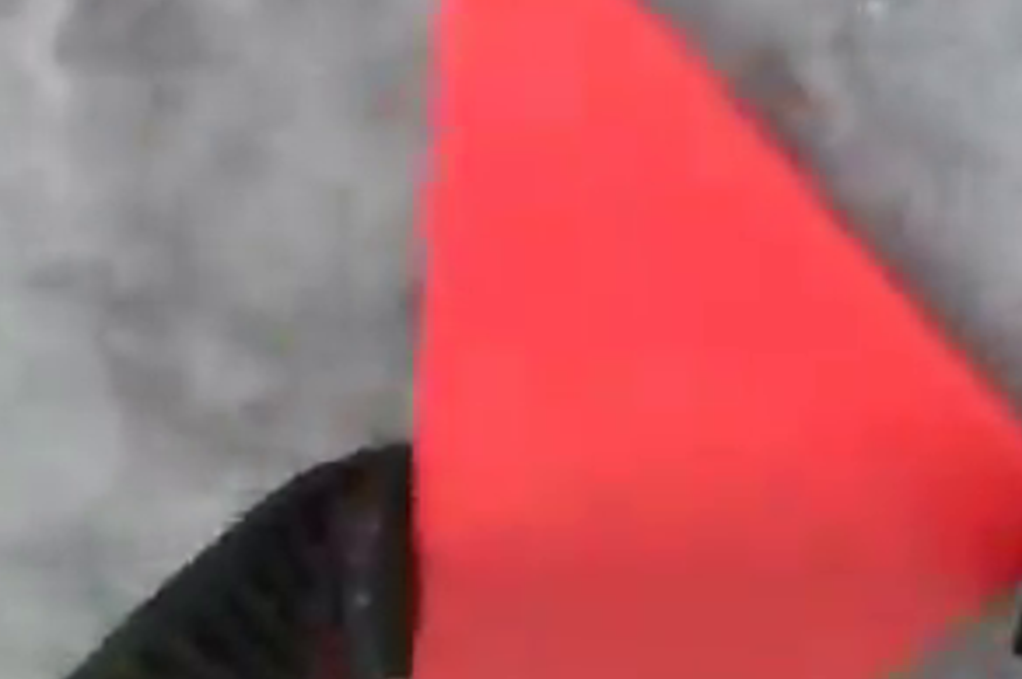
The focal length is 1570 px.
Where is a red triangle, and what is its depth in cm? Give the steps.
Position in the image: (719, 484)
Opposite edges: (421, 394), (1009, 410)
Size in pixels = √((1009 - 421)² + (410 - 394)²) = 588 px
Real size ≈ 3.9 cm
Distance = focal length × real size / size in pixels = 1570 × 3.9 / 588 = 10.4 cm
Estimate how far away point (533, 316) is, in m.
0.097
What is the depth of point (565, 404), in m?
0.101
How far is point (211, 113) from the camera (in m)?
0.097
